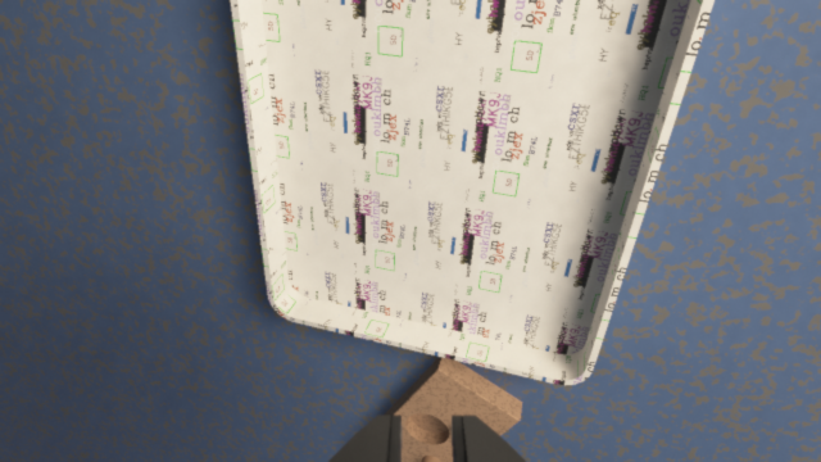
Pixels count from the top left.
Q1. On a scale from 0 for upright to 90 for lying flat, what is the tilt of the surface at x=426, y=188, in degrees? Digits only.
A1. 90

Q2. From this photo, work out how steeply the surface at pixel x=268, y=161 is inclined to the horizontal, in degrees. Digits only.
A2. 90

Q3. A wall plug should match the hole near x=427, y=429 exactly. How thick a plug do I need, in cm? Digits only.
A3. 2.8

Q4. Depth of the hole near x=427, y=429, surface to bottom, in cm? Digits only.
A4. 0.9

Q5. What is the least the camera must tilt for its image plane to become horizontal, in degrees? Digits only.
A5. 35

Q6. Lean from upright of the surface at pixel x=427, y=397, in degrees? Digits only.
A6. 90

